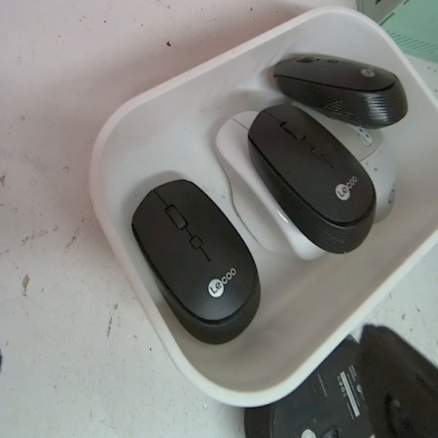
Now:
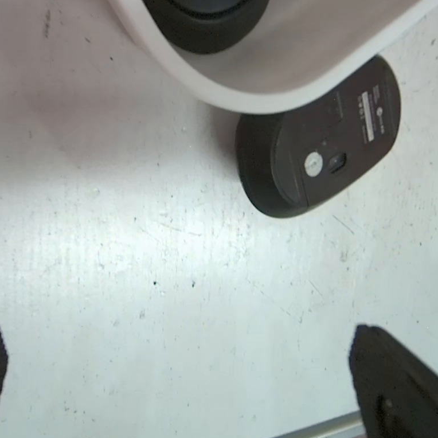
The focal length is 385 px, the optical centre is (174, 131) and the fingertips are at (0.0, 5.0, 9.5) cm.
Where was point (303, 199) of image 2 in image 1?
out of view
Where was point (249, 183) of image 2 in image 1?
out of view
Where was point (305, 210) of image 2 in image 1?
out of view
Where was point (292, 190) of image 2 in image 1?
out of view
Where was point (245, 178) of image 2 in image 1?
out of view
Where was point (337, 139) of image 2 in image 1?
[325, 416]
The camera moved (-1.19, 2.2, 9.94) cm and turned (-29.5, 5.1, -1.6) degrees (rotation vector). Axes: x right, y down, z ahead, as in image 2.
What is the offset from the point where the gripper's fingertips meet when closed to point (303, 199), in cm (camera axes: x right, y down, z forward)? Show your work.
Same point in image 1: out of view, so can't triangulate
Depth ≈ 17.0 cm
Right of the camera ≈ 5.7 cm
Down from the camera ≈ 2.8 cm
Offset = (right, down, depth) − fingertips = (5.7, 2.8, 17.0) − (0.0, 5.0, 9.5) = (5.7, -2.2, 7.5) cm
Between the fingers? no
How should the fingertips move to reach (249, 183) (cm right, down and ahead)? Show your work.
Same point in image 1: out of view, so can't triangulate
Depth ≈ 16.8 cm
Right of the camera ≈ 3.3 cm
Down from the camera ≈ 2.1 cm
Offset = (right, down, depth) − fingertips = (3.3, 2.1, 16.8) − (0.0, 5.0, 9.5) = (3.3, -2.9, 7.3) cm
Between the fingers? no
